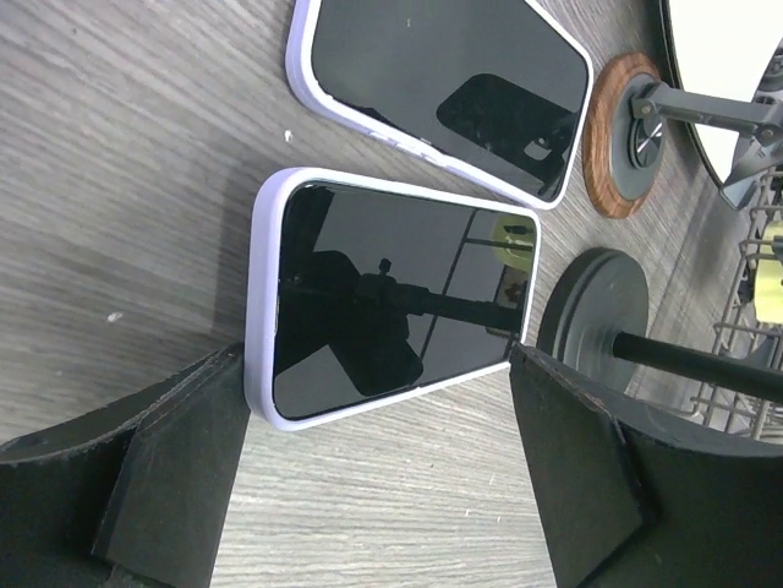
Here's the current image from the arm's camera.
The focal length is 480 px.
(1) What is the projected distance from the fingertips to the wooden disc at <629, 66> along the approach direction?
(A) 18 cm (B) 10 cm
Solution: (A) 18 cm
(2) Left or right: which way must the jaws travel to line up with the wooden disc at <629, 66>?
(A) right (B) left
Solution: (A) right
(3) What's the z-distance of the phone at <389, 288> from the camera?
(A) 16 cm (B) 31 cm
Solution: (A) 16 cm
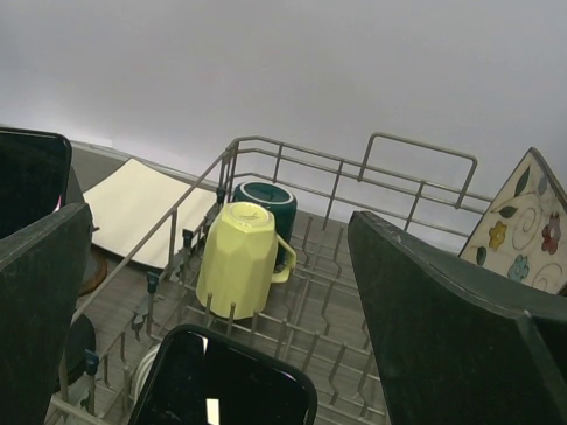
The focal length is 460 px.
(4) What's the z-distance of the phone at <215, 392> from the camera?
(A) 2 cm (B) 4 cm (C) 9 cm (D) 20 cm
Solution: (D) 20 cm
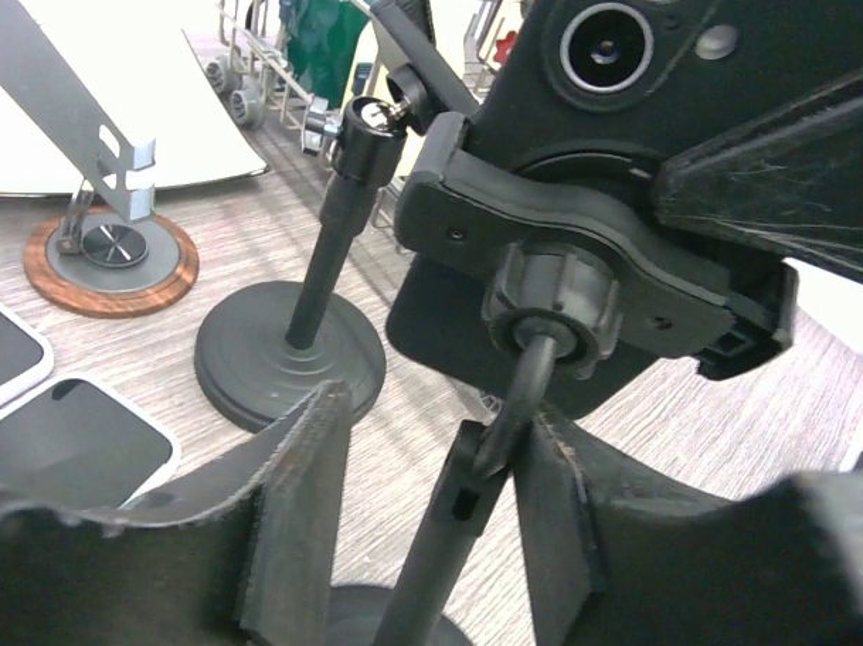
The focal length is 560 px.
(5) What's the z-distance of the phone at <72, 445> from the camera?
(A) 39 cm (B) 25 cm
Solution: (B) 25 cm
